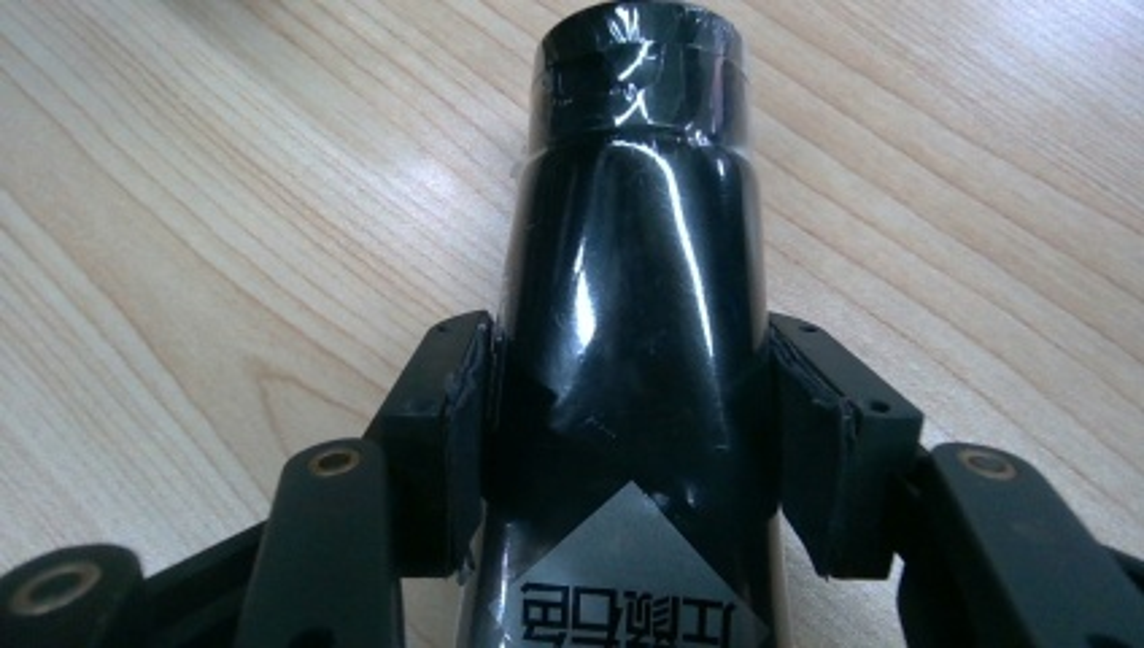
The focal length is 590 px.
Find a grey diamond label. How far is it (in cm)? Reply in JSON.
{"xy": [621, 589], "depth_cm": 7.1}
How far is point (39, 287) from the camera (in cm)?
12.2
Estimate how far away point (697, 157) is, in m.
0.08
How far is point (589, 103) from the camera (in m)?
0.08
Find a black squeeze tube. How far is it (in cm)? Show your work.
Pixel: (630, 400)
Endpoints: (501, 323), (765, 330)
Size in the image = √((765 - 501)² + (330 - 323)²) = 264 px
Actual size ≈ 3.7 cm
Depth = focal length · actual size / size in the image = 590 · 3.7 / 264 = 8.3 cm
